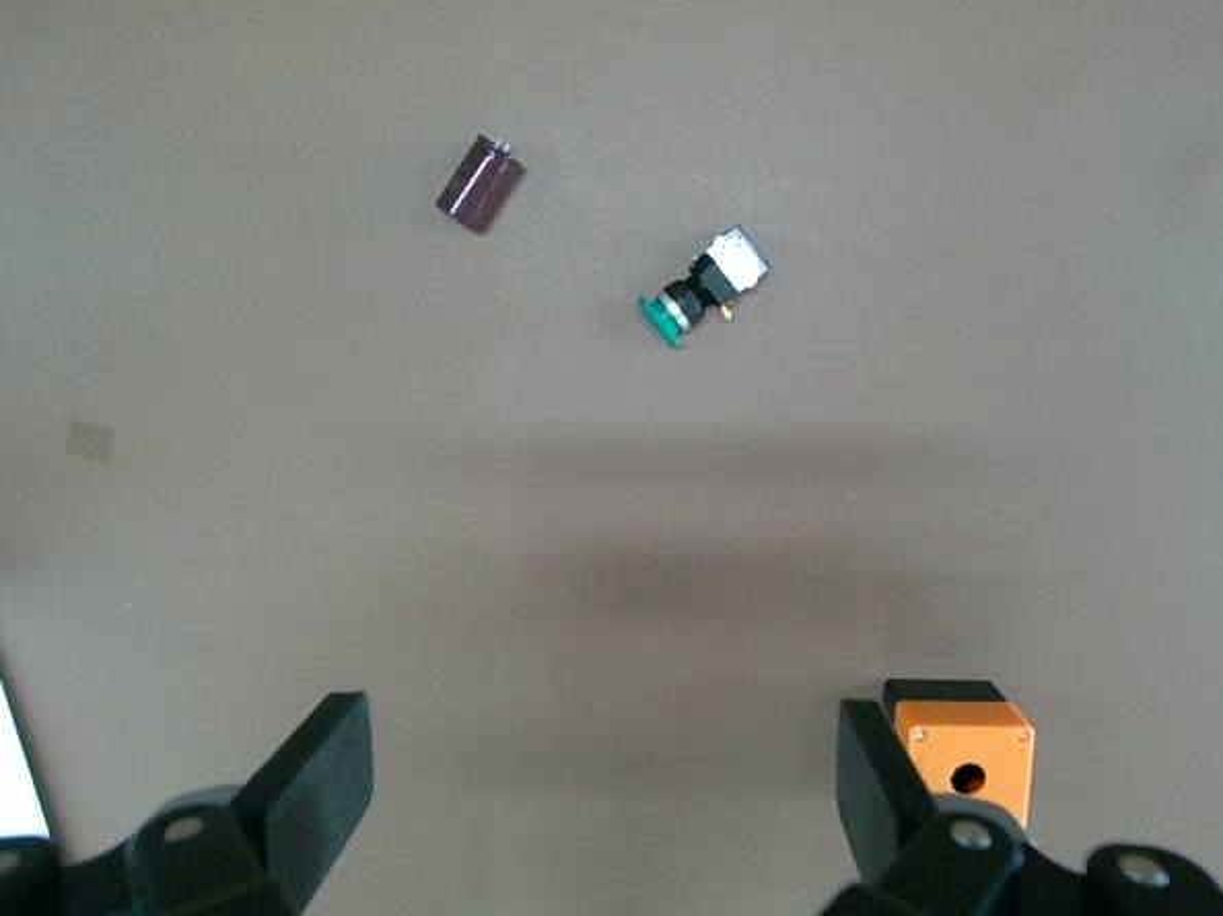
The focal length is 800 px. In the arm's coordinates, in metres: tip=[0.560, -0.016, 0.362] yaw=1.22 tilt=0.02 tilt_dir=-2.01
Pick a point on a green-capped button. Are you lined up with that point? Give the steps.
Green-capped button: at (701, 293)
Where the gripper would land: (655, 453)
Gap right in the picture ≈ 0.030 m
Gap up in the picture ≈ 0.102 m
Picture right, in the arm's axes = (cos(yaw), sin(yaw)) = (cos(1.22), sin(1.22)) = (0.344, 0.939)
Picture up, in the arm's axes = (-sin(yaw), cos(yaw)) = (-0.939, 0.344)
Move = gap right × picture right + gap up × picture up = 0.030 × (0.344, 0.939) + 0.102 × (-0.939, 0.344) = (-0.085, 0.063) m
New position = tip + move = (0.560, -0.016) + (-0.085, 0.063) = (0.475, 0.047) m
Length of the move = √((-0.085)² + 0.063²) = 0.106 m
Lined up (within 0.02 m)? 0.106 ≥ 0.02, so no
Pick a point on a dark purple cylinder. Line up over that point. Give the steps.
Dark purple cylinder: at (478, 184)
Where the gripper would land: (655, 453)
Gap right in the picture ≈ -0.104 m
Gap up in the picture ≈ 0.168 m
Picture right, in the arm's axes = (cos(yaw), sin(yaw)) = (cos(1.22), sin(1.22)) = (0.344, 0.939)
Picture up, in the arm's axes = (-sin(yaw), cos(yaw)) = (-0.939, 0.344)
Move = gap right × picture right + gap up × picture up = -0.104 × (0.344, 0.939) + 0.168 × (-0.939, 0.344) = (-0.194, -0.040) m
New position = tip + move = (0.560, -0.016) + (-0.194, -0.040) = (0.366, -0.056) m
Length of the move = √((-0.194)² + (-0.040)²) = 0.198 m
Lined up already (within 0.02 m)? 0.198 ≥ 0.02, so no
